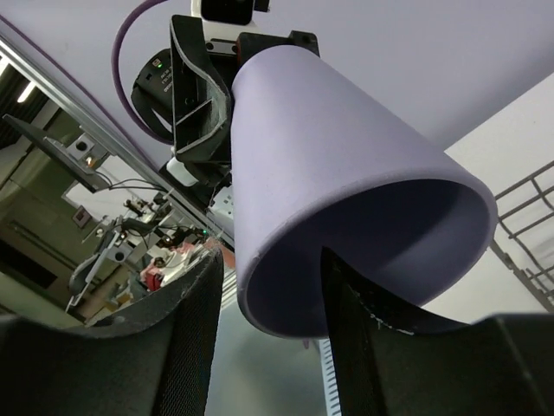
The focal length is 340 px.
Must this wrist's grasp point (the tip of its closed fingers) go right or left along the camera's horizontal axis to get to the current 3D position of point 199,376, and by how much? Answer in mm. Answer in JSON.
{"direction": "left", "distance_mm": 21}

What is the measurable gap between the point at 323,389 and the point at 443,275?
1.645ft

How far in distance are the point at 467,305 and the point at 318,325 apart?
1.426ft

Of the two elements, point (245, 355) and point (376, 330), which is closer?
point (376, 330)

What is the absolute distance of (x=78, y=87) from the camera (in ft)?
2.486

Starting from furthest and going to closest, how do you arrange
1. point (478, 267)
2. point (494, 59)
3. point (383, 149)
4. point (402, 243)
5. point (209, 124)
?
1. point (494, 59)
2. point (478, 267)
3. point (209, 124)
4. point (402, 243)
5. point (383, 149)

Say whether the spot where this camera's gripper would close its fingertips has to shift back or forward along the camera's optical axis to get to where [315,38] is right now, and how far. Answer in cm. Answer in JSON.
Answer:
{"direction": "forward", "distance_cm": 11.5}

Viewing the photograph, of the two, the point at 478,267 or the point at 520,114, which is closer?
the point at 478,267

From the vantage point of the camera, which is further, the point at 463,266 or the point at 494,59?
the point at 494,59

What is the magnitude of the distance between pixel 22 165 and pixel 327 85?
4.887m

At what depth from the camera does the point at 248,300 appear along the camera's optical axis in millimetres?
108

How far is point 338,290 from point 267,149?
0.051 metres

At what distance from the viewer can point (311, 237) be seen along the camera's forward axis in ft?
0.488

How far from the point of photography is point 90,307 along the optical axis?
4.367 meters

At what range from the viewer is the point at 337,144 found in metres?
0.093

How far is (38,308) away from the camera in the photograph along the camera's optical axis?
411.1 cm

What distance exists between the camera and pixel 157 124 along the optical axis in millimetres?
343

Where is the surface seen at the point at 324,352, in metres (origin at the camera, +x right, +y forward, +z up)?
(0.088, 0.605, -0.257)

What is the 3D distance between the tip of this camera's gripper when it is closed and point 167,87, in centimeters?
23.5

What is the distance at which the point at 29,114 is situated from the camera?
3.848m

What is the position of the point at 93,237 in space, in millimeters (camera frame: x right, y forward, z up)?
(-2336, 4328, -376)

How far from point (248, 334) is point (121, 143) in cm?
55.1

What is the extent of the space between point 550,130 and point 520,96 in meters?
0.157

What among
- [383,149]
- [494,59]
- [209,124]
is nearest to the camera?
[383,149]

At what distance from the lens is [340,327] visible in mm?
105

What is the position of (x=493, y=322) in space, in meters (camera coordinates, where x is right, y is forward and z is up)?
(0.024, 0.037, -0.013)

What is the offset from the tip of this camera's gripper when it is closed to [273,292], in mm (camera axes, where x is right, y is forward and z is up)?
(1, -24, -10)
